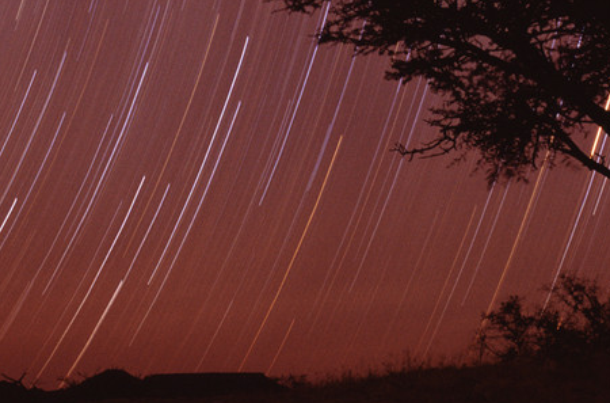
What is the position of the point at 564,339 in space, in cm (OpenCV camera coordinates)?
(381, 202, 1288)

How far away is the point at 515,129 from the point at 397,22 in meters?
2.03

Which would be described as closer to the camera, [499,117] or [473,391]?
[473,391]

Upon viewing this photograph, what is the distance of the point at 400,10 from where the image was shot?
1066cm

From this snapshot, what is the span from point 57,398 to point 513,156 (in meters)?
6.27

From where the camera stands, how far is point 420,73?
1105 cm

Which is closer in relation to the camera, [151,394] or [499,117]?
[151,394]

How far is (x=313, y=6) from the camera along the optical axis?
11490mm

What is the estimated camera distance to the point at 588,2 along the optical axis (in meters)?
10.1

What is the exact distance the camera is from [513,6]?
10.4 meters

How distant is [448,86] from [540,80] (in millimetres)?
1233

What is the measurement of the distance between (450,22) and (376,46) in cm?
104

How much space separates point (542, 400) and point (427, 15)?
491 centimetres

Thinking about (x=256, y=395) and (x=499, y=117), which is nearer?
(x=256, y=395)

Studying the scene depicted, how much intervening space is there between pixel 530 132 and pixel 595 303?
168 inches

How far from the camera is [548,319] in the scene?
45.9 feet

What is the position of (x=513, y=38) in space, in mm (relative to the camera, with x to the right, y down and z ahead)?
(2529, -1975, 10448)

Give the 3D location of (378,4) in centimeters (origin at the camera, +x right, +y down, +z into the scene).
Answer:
(92, -245, 1078)

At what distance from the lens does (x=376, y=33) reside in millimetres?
11032

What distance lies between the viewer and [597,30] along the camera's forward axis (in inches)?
405

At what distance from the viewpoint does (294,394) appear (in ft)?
29.9
